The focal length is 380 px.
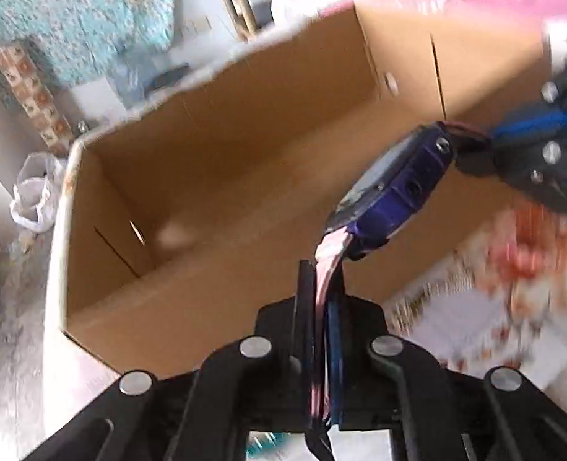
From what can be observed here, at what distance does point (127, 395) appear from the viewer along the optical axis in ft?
0.220

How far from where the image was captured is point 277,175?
1.123 feet

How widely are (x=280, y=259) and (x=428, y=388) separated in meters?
0.100

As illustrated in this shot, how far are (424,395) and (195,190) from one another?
333mm

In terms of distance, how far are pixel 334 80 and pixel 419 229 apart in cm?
22.8

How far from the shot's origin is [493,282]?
19.7 centimetres

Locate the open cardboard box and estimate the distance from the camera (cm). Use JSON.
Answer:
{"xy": [213, 161], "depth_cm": 36.1}

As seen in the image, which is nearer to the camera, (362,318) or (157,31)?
(362,318)

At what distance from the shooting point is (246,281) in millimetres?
156

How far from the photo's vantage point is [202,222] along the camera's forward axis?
13.02 inches

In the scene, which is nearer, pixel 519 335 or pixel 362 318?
pixel 362 318

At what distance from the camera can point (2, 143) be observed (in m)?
1.497

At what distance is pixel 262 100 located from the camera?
0.347 meters

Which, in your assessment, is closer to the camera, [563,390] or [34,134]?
[563,390]

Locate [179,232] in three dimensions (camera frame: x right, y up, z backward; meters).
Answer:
(-0.092, -0.003, -0.330)

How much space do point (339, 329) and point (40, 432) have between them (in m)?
1.091

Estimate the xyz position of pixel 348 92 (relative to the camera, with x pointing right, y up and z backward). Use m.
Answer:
(0.068, 0.144, -0.375)

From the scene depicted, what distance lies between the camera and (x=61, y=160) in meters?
1.567
